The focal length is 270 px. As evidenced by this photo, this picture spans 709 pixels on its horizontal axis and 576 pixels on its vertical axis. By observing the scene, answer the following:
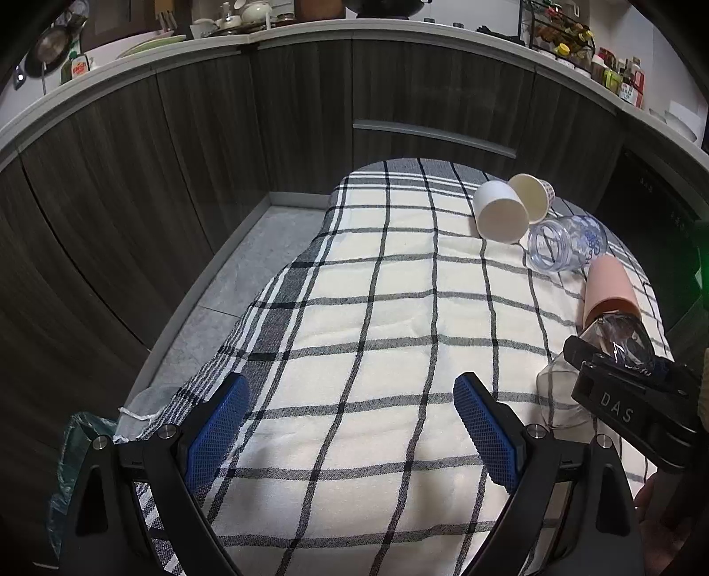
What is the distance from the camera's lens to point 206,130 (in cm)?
62.5

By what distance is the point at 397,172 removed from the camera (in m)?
0.412

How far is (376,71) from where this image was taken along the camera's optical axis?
2.101 ft

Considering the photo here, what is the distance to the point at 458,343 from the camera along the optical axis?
0.703 ft

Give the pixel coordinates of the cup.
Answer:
(576, 380)

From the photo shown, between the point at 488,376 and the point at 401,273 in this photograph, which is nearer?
the point at 488,376

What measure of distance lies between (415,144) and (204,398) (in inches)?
37.74

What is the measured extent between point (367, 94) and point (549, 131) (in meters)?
0.640

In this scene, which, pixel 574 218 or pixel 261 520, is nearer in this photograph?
pixel 261 520

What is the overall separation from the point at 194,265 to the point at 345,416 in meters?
0.801

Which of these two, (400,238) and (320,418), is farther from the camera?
(400,238)

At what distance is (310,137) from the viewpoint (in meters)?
0.886

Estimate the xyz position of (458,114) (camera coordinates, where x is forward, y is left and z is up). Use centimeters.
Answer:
(69.2, -35.3, 61.3)

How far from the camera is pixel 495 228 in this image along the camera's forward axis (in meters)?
0.283

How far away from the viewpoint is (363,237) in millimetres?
298

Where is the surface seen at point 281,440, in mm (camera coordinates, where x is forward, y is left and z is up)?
(162, 48, -95)

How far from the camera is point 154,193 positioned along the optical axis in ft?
1.720

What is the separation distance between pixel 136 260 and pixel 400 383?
27.06 inches
